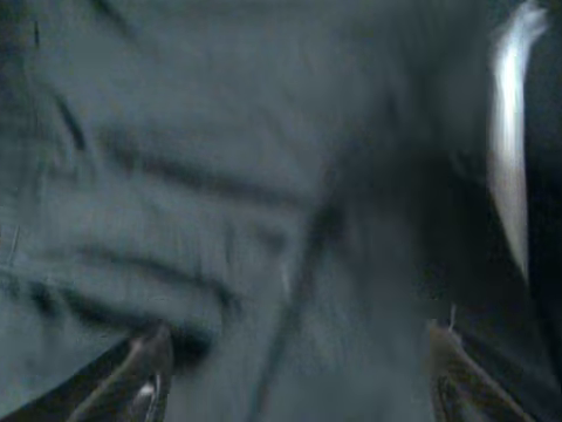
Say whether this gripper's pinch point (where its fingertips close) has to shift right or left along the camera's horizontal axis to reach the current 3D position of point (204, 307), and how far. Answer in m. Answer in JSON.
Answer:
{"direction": "left", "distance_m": 0.042}

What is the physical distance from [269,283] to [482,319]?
95mm

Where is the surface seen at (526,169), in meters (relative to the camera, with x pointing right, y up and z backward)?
(0.102, 0.017, -0.153)

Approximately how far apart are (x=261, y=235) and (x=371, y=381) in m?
0.08

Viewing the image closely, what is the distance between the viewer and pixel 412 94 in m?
0.17

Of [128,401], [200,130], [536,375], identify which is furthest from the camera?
[200,130]

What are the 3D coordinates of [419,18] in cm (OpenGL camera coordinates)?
(6.2, 8.6, -16.5)

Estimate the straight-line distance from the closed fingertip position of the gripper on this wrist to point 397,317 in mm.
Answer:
88

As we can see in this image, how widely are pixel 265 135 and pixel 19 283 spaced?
0.557 feet

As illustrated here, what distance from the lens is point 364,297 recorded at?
0.17 meters

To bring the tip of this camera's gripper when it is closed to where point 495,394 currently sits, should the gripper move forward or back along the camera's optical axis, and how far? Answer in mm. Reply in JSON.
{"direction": "back", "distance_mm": 34}

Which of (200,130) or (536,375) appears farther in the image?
(200,130)

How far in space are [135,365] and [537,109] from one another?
171 millimetres

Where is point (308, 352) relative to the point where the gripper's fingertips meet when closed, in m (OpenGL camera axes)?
(0.010, -0.032, -0.084)

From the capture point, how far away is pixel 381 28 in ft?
0.56

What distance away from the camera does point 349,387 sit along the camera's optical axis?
17.3 cm

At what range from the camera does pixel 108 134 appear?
0.21m

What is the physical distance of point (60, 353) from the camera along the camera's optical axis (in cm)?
21.7

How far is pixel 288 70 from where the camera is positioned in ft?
0.60

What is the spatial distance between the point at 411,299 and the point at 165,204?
0.424 feet

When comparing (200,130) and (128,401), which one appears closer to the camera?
(128,401)

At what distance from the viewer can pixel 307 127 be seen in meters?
0.18

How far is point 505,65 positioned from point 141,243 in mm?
192

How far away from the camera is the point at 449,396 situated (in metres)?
0.08

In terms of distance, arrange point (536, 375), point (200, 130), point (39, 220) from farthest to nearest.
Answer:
point (39, 220) > point (200, 130) > point (536, 375)

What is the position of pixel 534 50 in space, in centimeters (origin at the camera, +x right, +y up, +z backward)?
(10.6, 6.7, -15.3)

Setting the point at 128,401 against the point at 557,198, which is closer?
the point at 128,401
